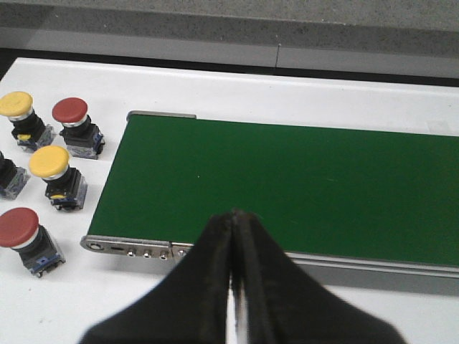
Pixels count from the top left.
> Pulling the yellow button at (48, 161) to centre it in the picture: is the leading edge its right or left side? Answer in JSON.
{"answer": "right"}
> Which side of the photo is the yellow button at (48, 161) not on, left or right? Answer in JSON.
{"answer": "right"}
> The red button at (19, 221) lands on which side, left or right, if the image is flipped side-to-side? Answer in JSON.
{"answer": "right"}
